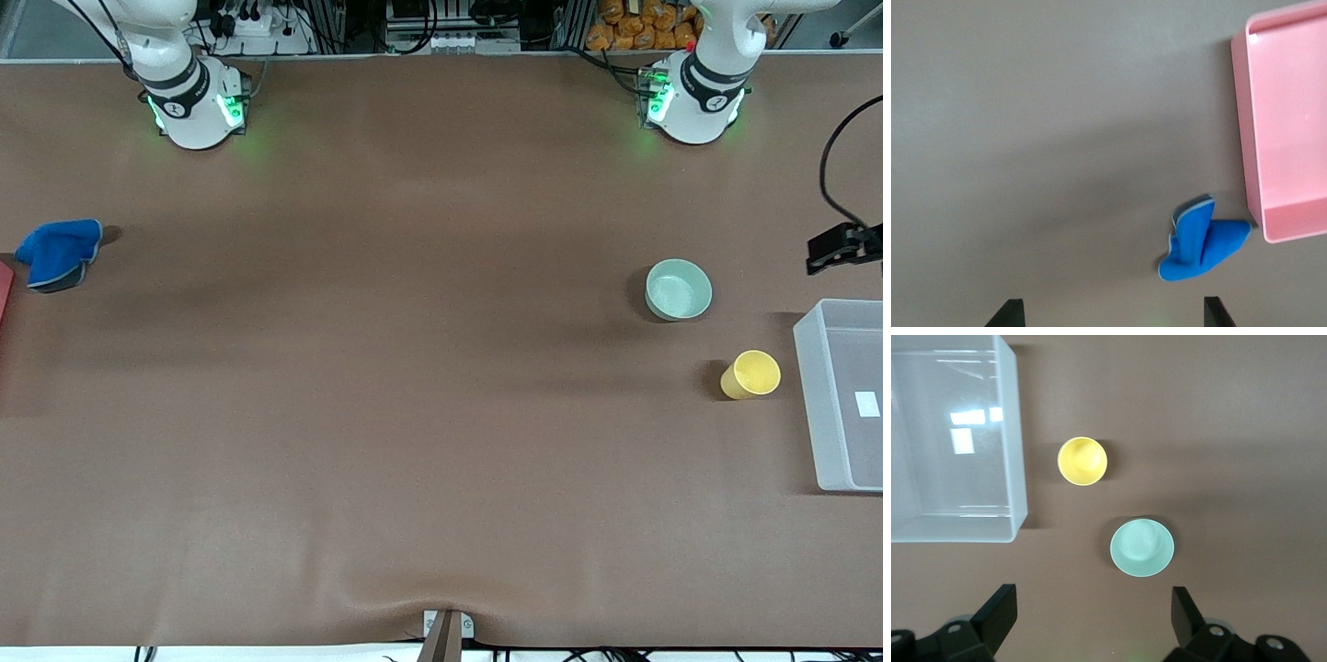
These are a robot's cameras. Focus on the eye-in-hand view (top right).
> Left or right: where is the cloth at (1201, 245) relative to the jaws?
Right.
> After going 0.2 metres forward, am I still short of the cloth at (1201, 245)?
Yes.
